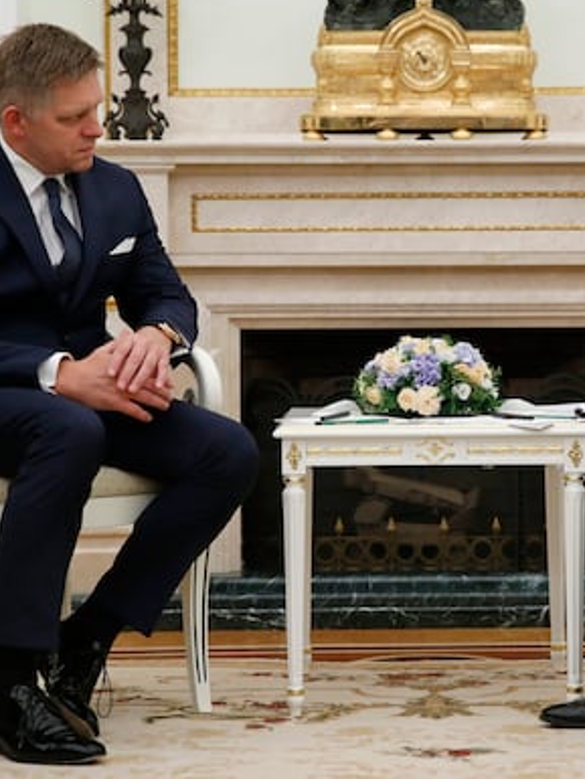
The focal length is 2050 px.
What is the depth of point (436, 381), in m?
4.39
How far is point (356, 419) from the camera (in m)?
4.34
